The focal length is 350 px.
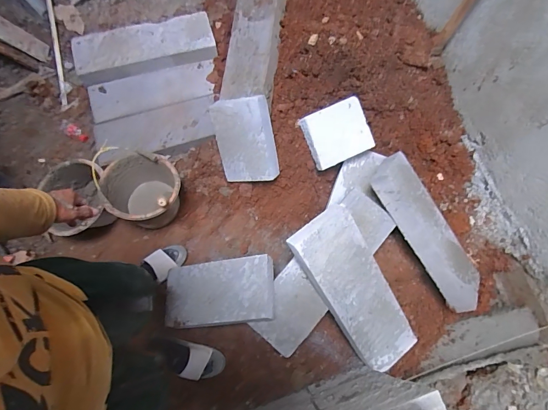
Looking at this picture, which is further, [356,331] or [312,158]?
[312,158]

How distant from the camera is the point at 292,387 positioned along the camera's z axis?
118.2 cm

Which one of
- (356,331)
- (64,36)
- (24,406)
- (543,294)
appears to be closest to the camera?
(24,406)

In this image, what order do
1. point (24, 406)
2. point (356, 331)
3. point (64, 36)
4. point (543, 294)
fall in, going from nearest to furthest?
point (24, 406) → point (356, 331) → point (543, 294) → point (64, 36)

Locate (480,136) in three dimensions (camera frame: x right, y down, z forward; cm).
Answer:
(81.1, -26.9, 136.2)

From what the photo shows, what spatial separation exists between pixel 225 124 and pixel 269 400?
97.5 cm

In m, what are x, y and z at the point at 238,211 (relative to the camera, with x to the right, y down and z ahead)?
(-0.140, 0.027, 1.391)

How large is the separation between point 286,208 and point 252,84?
481 millimetres

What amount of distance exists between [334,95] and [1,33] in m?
1.399

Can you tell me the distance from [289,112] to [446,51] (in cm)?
69.7

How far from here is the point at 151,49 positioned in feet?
4.999

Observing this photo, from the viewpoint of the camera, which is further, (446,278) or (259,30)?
(259,30)

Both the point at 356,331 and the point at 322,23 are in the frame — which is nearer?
the point at 356,331

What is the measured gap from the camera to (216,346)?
1.231 meters

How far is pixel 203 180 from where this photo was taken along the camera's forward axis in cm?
143.2

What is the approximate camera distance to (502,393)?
3.882 ft

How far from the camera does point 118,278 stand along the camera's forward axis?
0.791 metres

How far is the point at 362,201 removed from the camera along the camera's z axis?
47.48 inches

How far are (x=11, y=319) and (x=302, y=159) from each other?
111.3 centimetres

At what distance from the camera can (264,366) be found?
1.212 m

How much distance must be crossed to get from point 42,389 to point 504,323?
59.16 inches

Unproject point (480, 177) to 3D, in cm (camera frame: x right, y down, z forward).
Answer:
(82.6, -10.9, 138.6)

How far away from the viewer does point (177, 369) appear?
46.07 inches
